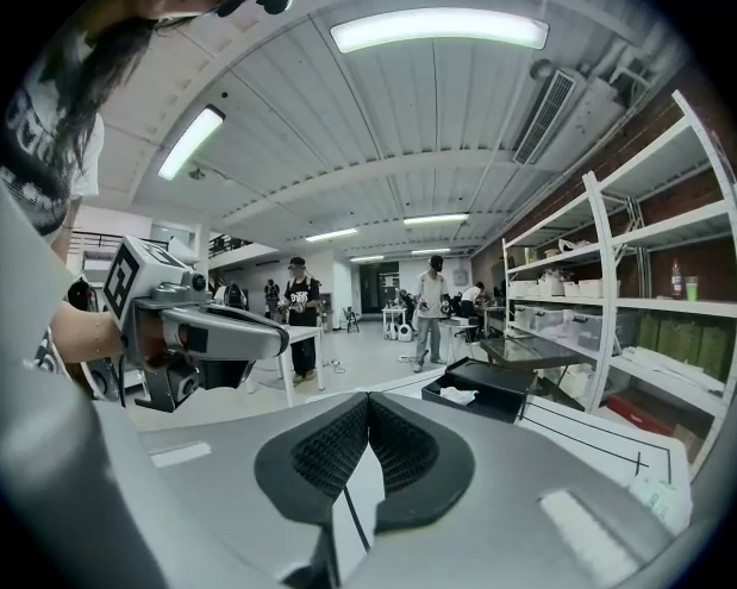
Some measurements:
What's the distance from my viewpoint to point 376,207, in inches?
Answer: 136
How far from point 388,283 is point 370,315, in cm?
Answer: 115
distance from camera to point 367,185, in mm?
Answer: 2655
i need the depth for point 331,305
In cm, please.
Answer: 534
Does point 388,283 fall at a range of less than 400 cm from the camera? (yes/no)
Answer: no
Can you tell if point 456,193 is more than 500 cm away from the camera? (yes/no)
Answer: no
